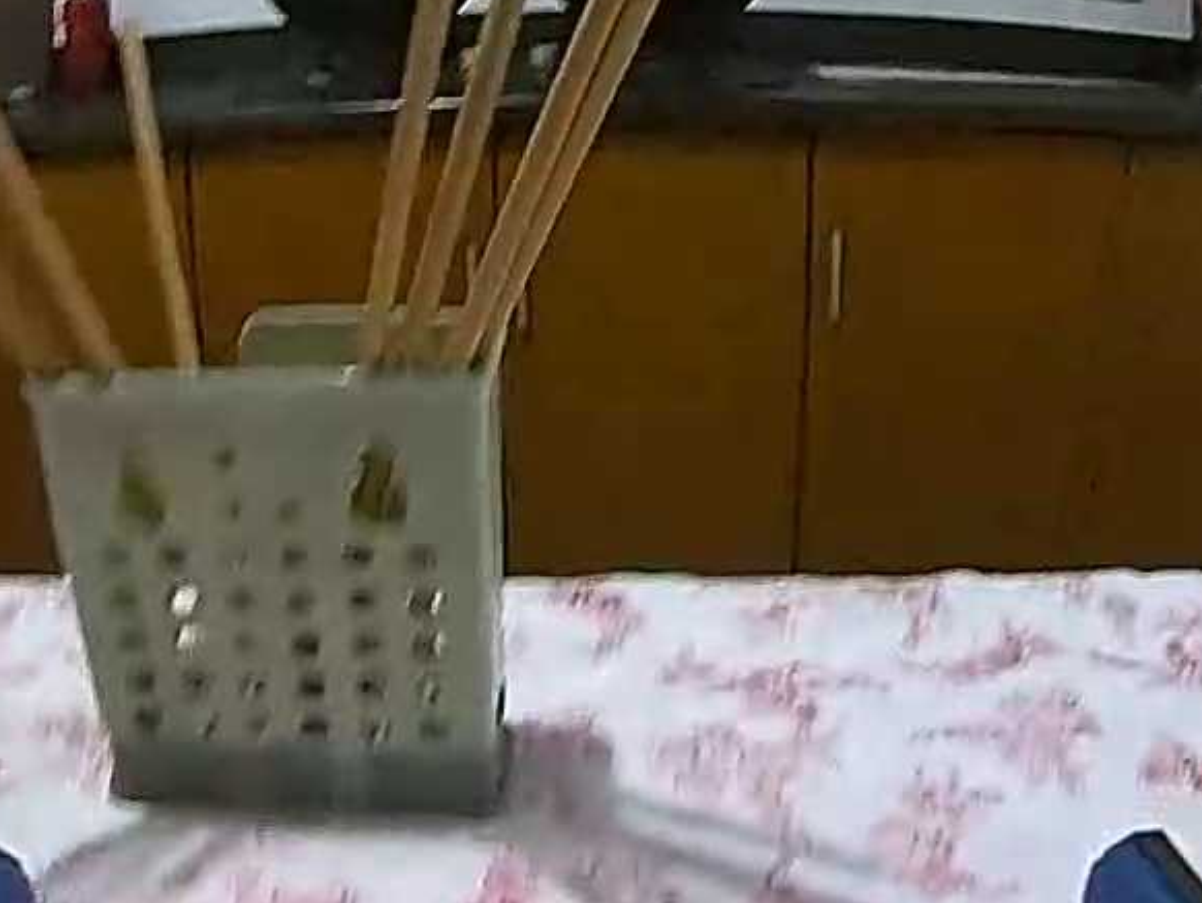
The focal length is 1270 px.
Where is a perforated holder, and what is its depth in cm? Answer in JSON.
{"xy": [279, 540], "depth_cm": 34.9}
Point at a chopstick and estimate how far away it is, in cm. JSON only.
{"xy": [383, 288], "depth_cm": 31.4}
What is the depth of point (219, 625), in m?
0.362
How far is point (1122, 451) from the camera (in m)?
1.591
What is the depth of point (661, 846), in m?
0.368
